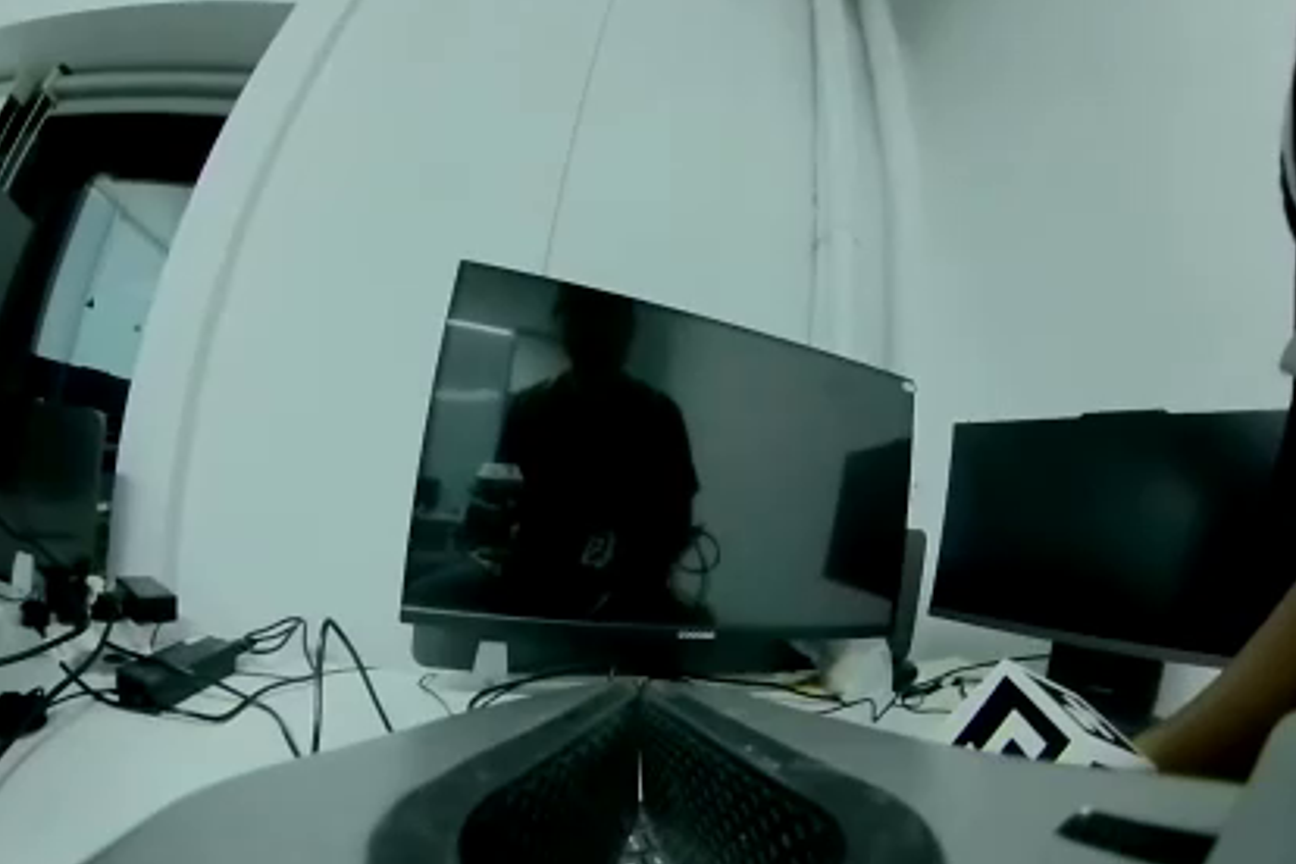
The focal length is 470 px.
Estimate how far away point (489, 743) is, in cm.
7.1
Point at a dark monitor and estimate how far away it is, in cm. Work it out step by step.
Location: (630, 471)
Edge pixels: (639, 639), (696, 318)
Span in pixels = √((696 − 639)² + (639 − 318)²) = 326 px
Physical span ≈ 35.9 cm
Distance = focal length × physical span / span in pixels = 470 × 35.9 / 326 = 51.8 cm
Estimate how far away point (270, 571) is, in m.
0.551
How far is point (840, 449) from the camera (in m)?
0.572
